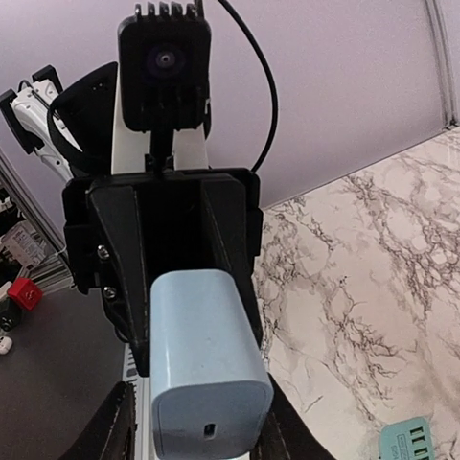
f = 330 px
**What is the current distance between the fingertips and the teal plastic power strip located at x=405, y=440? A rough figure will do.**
~28 cm

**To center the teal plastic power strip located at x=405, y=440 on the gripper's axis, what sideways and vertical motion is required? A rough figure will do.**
20 cm to the right / 18 cm down

